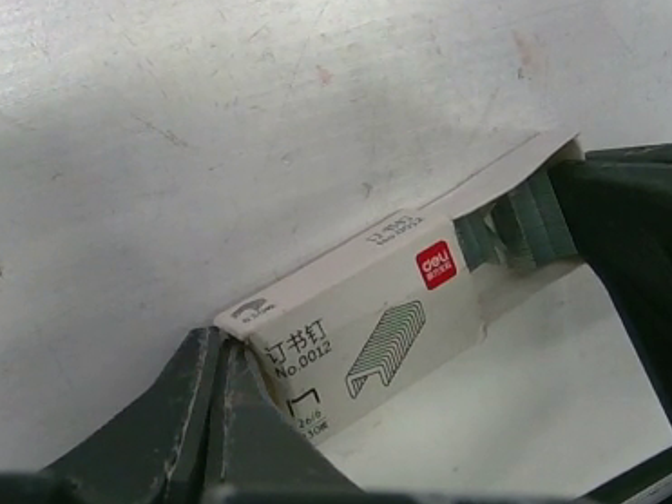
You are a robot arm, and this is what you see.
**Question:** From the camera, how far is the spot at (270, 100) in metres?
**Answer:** I'd estimate 0.148 m.

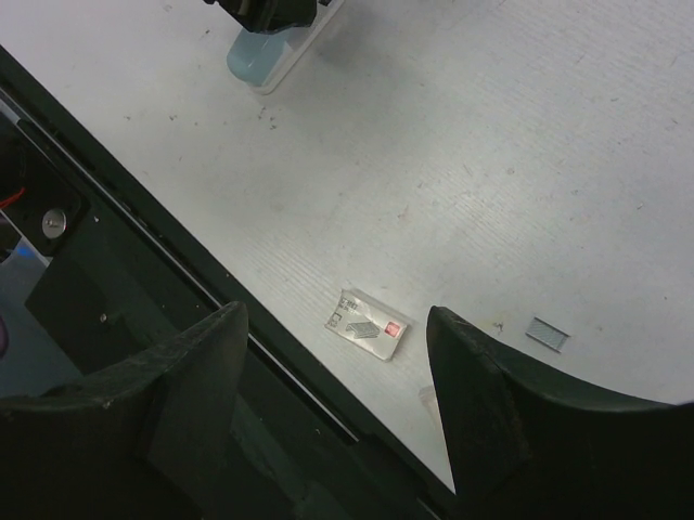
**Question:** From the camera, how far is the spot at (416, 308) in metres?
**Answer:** I'd estimate 0.303 m.

